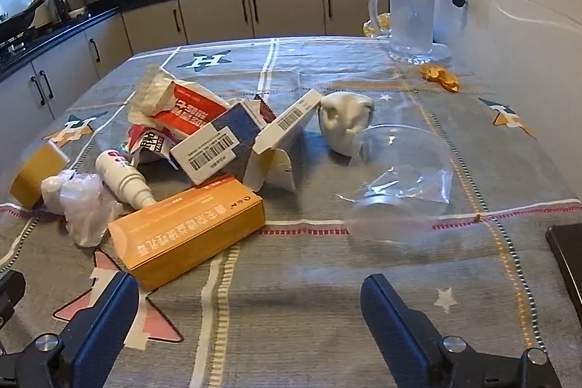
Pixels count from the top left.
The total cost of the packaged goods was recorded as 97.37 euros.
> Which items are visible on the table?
Small boxes, a white bottle, a clear plastic container, a roll of tape, crumpled material and a clear jug.
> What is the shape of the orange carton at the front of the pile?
A rectangular box.
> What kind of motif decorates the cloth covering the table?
The cloth is decorated with star motifs.
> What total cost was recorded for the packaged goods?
97.37 euros.
> What's your best estimate of how long the orange box at [191, 238] is? No need to be exact.
0.11 meters.
> How far is the orange box at [191, 238] located from the table at [307, 350]? No need to be exact.
0.10 meters.
